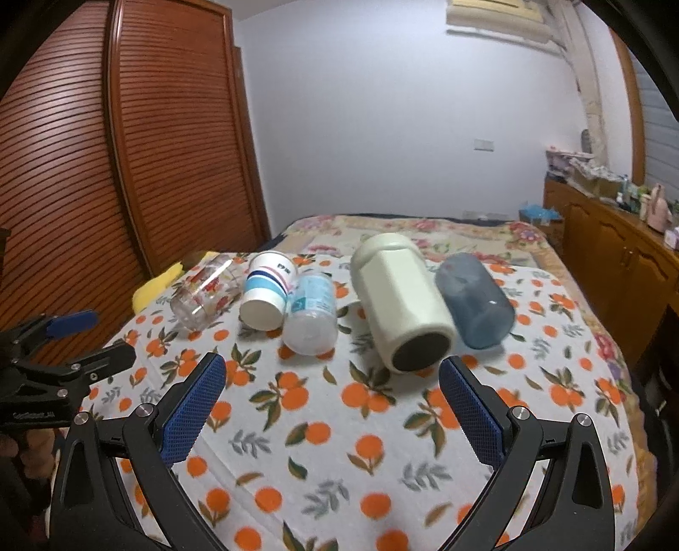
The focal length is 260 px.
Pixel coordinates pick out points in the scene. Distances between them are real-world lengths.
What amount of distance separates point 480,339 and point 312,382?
170 millimetres

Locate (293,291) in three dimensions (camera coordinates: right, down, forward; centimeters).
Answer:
(-4.3, 1.2, 28.2)

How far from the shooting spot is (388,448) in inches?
6.57

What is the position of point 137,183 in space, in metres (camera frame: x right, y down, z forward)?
(-0.649, -0.326, 0.644)

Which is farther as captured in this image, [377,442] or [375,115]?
[375,115]

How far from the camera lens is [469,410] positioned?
7.8 centimetres

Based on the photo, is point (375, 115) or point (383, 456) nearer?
point (383, 456)

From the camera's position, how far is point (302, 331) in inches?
9.61

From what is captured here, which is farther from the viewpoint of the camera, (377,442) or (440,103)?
(440,103)

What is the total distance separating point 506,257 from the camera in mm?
914

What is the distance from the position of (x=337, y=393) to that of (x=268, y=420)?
6.6 cm

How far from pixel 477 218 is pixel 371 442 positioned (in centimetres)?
223.0

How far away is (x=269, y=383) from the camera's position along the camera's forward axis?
23.5cm

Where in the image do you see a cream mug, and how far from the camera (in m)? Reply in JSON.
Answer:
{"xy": [403, 301], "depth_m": 0.211}

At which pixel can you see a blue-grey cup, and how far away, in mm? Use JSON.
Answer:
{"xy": [475, 301], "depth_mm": 224}

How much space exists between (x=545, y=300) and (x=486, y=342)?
0.161 metres

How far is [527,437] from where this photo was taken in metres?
0.050

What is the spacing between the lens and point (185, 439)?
0.067 m

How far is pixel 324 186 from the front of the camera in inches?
85.54
